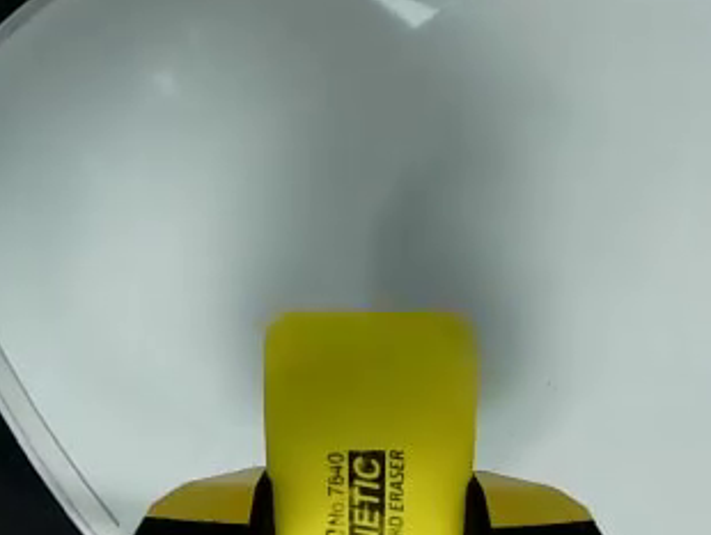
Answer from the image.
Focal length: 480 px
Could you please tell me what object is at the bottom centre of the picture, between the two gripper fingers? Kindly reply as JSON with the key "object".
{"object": "eraser"}

What depth would a depth sensor at the camera report for the spot at pixel (686, 501) in inches? Tell me briefly.
Roughly 6.4in from the viewpoint.

How much farther than the spot at pixel (629, 414) is the spot at pixel (530, 30) from the camera in inches? Tell me briefly.
Estimated 1.1in.

Out of the spot at pixel (196, 492) and the spot at pixel (707, 313), which is closer in? Answer in a sentence.
Pretty sure it's the spot at pixel (196, 492).

From where the camera sits, does the eraser at (363, 421) lie nearer than the spot at pixel (102, 5)? Reply YES or NO.
YES.

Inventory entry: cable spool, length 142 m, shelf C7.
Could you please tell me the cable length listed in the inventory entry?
142 m

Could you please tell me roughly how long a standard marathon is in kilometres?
About 42.2 km

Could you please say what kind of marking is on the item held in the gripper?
Black printed lettering

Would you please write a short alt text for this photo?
Gripper holding a yellow eraser over a white surface

